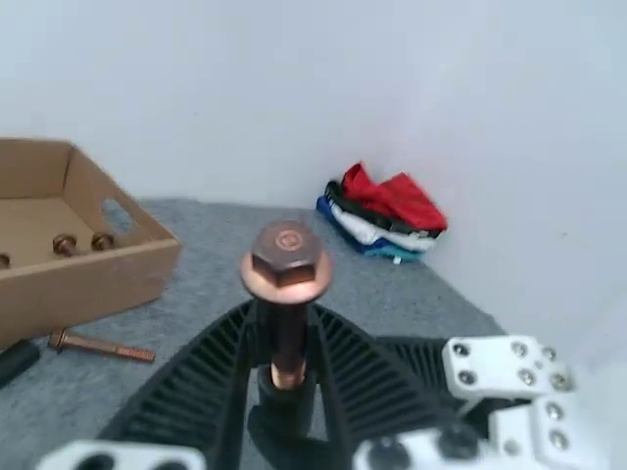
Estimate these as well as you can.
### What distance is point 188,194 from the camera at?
60.6 cm

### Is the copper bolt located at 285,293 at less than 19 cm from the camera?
Yes

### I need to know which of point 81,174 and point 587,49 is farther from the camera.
Point 587,49

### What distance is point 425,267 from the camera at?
77.0 cm

